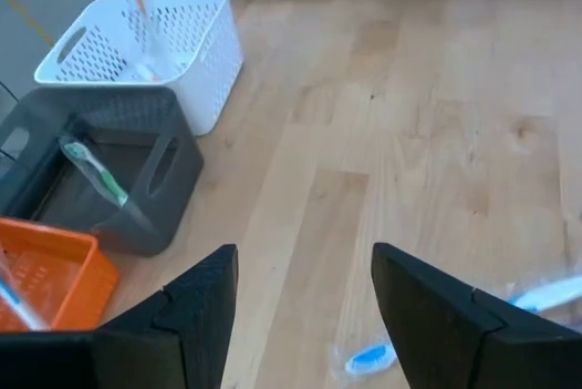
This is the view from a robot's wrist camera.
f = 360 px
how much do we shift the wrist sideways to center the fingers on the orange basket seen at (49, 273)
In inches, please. Estimate: 9 inches left.
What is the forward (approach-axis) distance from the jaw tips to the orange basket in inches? The orange basket: 7 inches.
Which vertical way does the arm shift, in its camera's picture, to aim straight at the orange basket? I'd say down.
